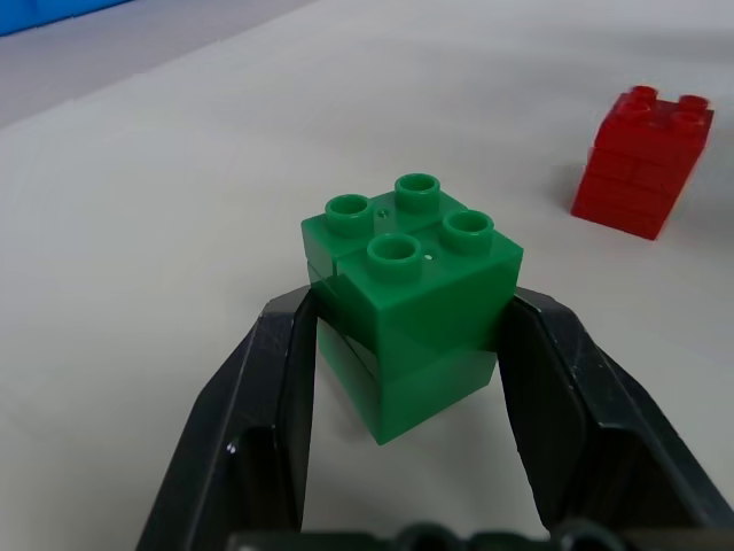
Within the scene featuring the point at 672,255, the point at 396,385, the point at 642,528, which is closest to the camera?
the point at 642,528

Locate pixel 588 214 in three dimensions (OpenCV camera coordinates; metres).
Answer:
(0.083, -0.024, 0.169)

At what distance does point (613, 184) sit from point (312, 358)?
0.413 feet

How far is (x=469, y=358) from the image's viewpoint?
9.4 cm

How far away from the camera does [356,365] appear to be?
94mm

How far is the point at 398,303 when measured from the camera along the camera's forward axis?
0.075 metres

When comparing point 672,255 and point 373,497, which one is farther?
point 672,255

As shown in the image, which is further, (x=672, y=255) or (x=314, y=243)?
(x=672, y=255)

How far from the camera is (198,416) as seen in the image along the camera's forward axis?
0.210 ft

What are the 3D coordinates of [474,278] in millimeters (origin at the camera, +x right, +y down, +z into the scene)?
(19, 0, 81)

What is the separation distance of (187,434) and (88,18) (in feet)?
1.530

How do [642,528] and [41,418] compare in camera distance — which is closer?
[642,528]

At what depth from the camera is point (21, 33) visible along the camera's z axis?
36.4 cm

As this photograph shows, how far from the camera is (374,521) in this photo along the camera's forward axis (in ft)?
0.284

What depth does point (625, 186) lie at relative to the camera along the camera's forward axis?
15.7cm

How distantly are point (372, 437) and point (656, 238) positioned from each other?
0.131m

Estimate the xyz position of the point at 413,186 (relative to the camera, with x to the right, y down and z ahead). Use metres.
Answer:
(0.010, -0.020, 0.100)

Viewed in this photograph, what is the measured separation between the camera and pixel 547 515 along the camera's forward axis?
0.072 meters

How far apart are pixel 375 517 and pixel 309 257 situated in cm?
5.4

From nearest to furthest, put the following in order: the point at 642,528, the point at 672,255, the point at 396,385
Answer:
the point at 642,528 → the point at 396,385 → the point at 672,255

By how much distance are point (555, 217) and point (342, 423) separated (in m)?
0.119

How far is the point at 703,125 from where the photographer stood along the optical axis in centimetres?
14.5

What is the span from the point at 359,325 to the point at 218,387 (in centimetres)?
2.7
